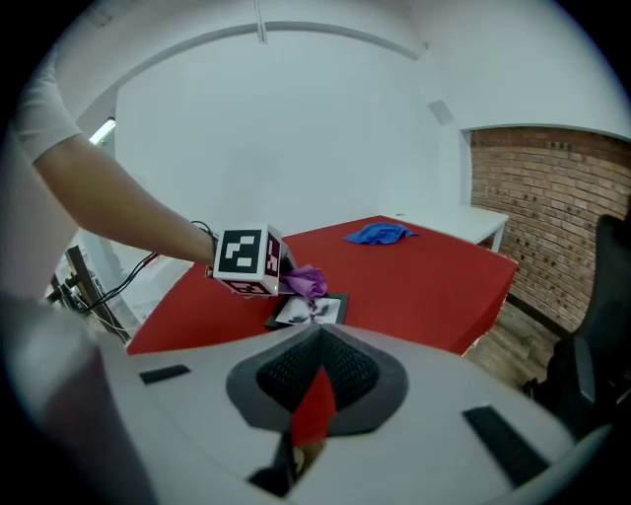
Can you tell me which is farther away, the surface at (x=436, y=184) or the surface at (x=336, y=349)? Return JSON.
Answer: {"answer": "surface at (x=436, y=184)"}
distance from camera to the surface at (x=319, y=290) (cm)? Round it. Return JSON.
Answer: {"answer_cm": 32}
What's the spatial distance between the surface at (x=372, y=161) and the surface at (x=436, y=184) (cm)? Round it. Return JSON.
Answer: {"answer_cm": 69}
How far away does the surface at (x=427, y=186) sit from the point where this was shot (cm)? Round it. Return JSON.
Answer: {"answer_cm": 100}
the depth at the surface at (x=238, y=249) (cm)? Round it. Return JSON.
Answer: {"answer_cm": 16}
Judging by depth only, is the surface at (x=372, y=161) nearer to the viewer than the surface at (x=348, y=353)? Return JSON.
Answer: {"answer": false}
